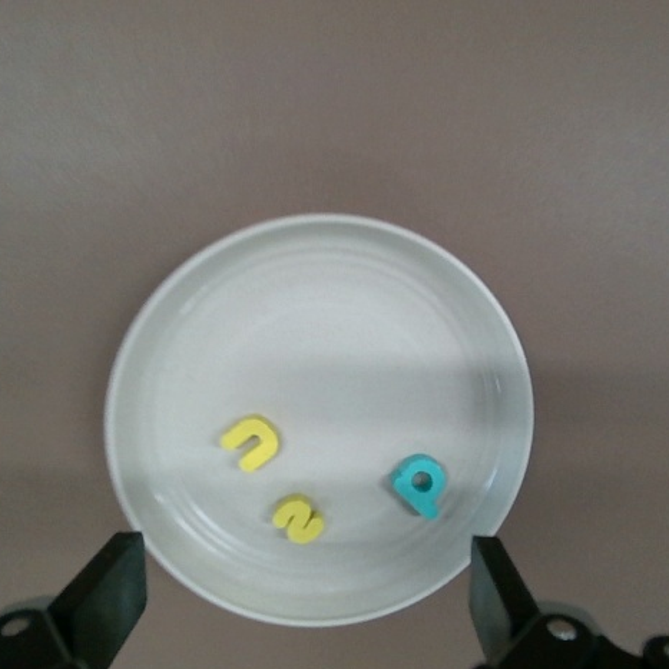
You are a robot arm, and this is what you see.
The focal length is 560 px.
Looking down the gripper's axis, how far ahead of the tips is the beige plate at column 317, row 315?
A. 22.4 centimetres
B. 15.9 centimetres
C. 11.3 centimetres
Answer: C
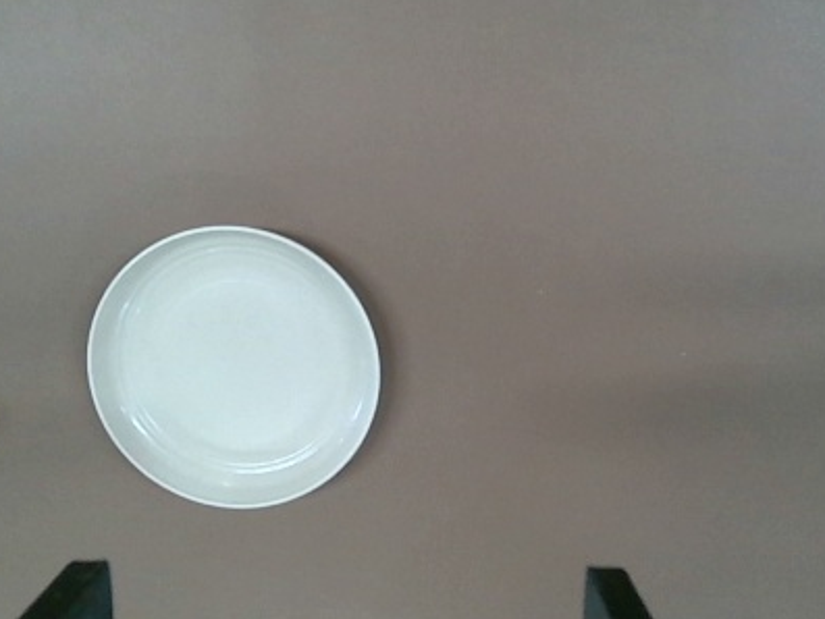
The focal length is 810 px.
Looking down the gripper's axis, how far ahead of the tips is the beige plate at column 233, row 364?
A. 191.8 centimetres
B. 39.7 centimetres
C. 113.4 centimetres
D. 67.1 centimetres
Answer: B
